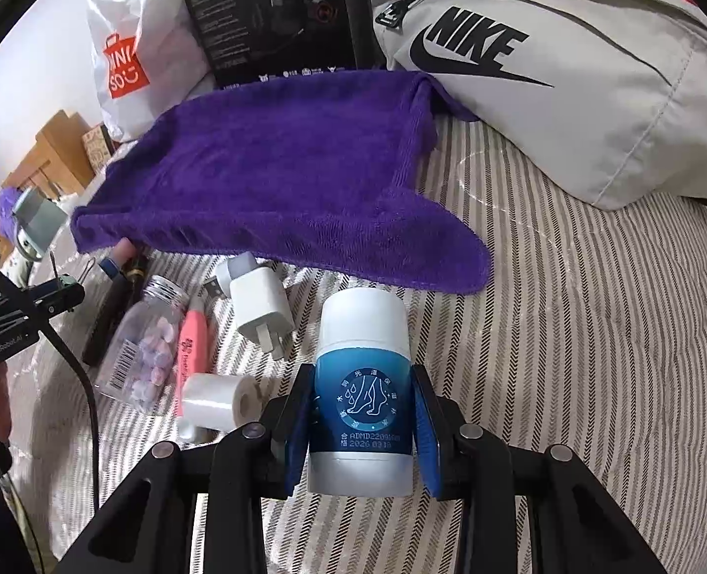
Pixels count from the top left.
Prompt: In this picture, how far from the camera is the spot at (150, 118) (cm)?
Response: 33.3

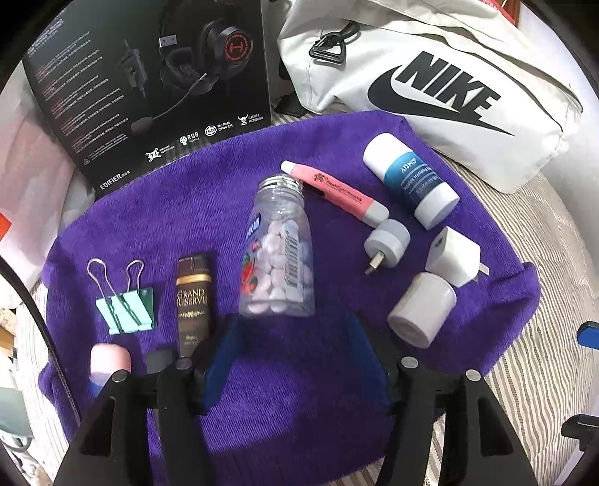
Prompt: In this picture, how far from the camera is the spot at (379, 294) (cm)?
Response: 13.0

